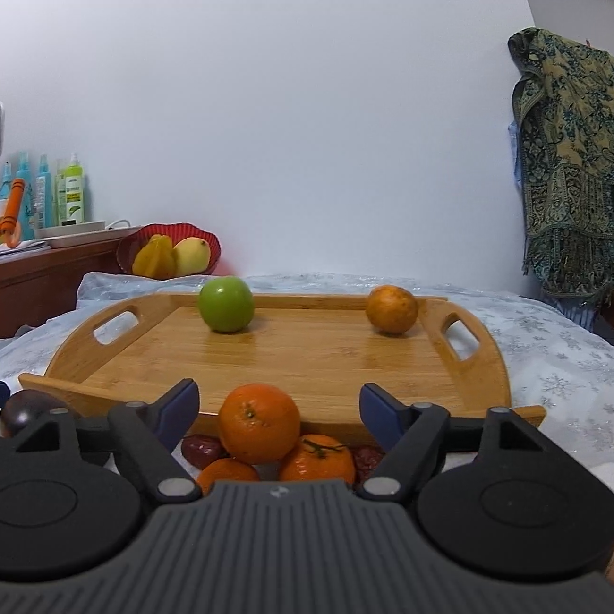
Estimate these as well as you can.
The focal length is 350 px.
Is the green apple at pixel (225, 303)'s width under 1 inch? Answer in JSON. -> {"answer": false}
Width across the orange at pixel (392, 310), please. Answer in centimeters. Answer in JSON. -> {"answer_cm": 5.2}
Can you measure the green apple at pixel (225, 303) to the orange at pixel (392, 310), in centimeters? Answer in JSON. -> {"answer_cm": 16.2}
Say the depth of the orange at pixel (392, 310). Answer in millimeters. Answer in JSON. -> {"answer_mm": 319}
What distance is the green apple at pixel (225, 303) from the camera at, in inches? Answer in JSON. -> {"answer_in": 13.7}
